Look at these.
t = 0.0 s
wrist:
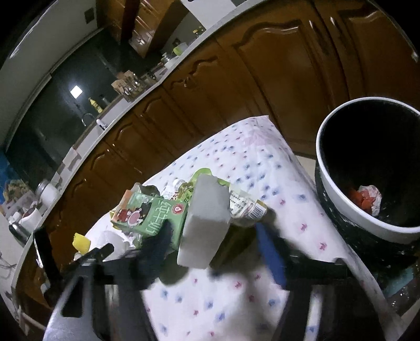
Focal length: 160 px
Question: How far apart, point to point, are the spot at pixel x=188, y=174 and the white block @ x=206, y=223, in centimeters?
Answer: About 23.4 cm, straight-line.

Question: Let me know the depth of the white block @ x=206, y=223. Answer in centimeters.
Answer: It's roughly 10.3 cm from the lens.

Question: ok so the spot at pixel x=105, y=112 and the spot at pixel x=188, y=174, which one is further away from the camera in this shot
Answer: The more distant is the spot at pixel x=105, y=112.

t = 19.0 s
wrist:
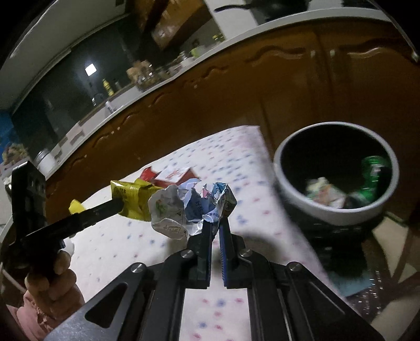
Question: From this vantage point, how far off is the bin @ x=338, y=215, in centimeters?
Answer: It's about 13.3 cm away.

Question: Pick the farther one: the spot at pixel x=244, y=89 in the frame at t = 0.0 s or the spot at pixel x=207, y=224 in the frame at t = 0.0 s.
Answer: Probably the spot at pixel x=244, y=89 in the frame at t = 0.0 s.

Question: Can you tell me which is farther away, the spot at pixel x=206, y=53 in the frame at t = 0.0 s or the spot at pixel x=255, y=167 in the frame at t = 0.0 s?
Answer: The spot at pixel x=206, y=53 in the frame at t = 0.0 s is more distant.

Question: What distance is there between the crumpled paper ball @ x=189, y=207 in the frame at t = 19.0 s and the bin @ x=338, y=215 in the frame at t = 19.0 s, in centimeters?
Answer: About 15.6 cm, straight-line.

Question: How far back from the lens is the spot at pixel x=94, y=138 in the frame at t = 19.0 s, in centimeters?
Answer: The spot at pixel x=94, y=138 in the frame at t = 19.0 s sits about 114.0 cm away.

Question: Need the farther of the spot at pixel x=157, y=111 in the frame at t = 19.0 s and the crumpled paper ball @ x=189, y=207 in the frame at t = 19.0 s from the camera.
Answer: The spot at pixel x=157, y=111 in the frame at t = 19.0 s is the farther one.

